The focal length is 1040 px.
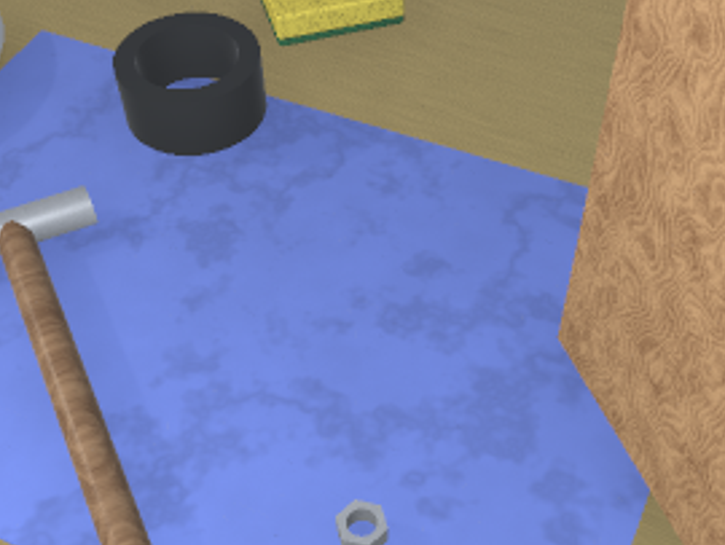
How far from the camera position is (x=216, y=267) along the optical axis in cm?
69.9

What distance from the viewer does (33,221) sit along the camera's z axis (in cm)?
70.0

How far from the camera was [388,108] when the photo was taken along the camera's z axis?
31.76 inches

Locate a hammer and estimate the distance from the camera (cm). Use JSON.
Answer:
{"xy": [60, 366], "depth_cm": 61.4}

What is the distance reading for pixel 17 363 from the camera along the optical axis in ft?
2.126

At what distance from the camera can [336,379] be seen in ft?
2.080

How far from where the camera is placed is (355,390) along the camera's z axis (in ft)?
2.061

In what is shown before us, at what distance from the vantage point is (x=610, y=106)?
51.2cm

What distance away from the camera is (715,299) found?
0.462 m

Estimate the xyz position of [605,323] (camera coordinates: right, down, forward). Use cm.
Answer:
(13.6, 2.9, 57.9)

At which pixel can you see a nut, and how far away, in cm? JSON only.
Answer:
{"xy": [371, 538], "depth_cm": 54.6}
